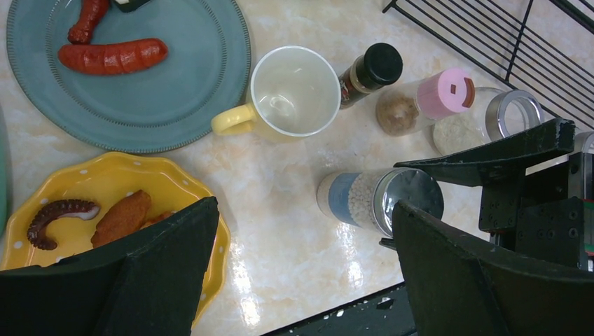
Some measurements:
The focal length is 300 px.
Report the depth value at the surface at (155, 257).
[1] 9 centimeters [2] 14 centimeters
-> 1
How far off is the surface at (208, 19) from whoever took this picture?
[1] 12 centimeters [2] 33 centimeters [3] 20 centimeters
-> 2
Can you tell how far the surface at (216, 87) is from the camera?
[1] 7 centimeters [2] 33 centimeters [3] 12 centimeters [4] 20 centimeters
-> 2
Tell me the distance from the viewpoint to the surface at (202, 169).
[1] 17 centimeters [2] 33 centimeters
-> 2
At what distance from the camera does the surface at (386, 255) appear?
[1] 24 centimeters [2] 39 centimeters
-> 2
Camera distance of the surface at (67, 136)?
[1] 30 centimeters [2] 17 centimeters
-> 1
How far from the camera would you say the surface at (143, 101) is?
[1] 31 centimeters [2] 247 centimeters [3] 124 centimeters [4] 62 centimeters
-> 1
